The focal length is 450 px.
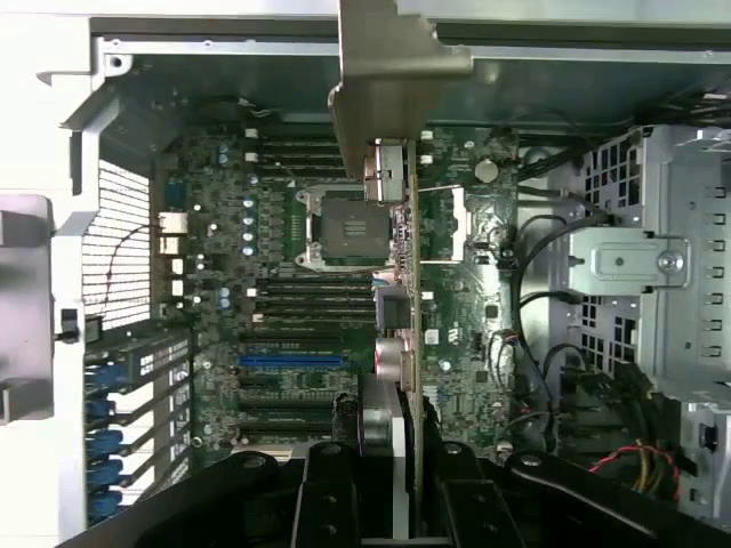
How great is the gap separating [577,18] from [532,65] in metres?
0.193

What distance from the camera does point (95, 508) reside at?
273 mm

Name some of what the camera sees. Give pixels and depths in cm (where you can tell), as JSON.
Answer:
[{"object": "gpu", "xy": [402, 297]}, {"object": "CPU socket", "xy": [344, 223], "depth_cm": 39.0}, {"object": "motherboard", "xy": [275, 252], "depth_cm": 38.9}]

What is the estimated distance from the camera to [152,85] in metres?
0.283

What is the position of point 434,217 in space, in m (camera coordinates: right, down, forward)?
(0.061, -0.054, 0.392)

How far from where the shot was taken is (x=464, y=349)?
396mm

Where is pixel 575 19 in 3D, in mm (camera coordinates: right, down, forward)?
(184, -227, 388)

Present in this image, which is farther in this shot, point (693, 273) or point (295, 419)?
point (295, 419)

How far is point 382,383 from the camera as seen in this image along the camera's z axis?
0.435ft

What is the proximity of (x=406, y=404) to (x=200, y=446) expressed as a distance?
0.336 m

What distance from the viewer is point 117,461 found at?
283 millimetres

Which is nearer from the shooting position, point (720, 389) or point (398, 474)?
point (398, 474)

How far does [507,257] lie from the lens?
0.391m

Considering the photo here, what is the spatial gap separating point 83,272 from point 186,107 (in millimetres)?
164

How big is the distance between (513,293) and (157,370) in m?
0.293

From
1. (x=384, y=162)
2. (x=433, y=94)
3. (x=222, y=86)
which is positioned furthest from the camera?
(x=222, y=86)

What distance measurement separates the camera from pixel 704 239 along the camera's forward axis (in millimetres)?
315

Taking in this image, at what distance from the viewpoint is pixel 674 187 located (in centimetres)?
31.4
